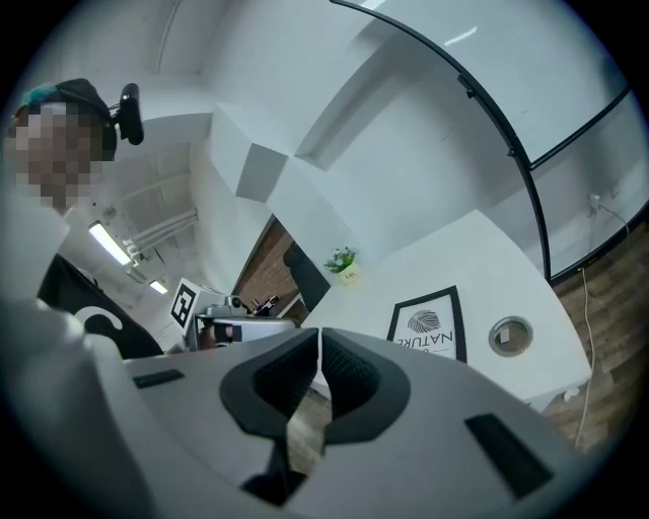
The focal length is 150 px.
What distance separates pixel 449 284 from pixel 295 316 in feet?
4.965

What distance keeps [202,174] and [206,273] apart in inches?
136.59

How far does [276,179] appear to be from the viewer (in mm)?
850

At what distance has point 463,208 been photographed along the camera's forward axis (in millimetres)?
555

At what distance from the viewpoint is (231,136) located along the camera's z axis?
65.2 cm

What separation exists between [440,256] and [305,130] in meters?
0.792

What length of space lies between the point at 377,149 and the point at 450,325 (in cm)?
77.6

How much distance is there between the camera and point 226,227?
168.5 centimetres

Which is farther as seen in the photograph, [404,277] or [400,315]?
[404,277]

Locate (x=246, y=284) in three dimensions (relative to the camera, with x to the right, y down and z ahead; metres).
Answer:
(-1.395, 0.525, 2.578)

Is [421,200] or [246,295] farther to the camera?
[246,295]

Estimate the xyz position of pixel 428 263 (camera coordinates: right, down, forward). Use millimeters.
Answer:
(321, 24, 419)

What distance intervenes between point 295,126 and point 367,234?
705 millimetres

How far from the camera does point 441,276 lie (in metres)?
0.331

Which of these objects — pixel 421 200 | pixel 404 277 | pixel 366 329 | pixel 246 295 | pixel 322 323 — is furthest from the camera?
pixel 246 295

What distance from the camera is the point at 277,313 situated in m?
1.433

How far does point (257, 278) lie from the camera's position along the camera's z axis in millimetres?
2196

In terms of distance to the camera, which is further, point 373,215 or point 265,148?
point 373,215

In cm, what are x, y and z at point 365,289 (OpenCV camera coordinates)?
(16.2, 13.3, 58.1)

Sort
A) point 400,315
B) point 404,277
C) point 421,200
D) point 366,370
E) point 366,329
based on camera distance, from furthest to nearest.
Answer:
point 421,200 > point 404,277 > point 366,329 > point 400,315 > point 366,370

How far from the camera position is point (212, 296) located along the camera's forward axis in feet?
0.606

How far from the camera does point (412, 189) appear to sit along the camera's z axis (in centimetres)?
65.3

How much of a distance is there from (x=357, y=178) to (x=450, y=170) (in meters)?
0.463
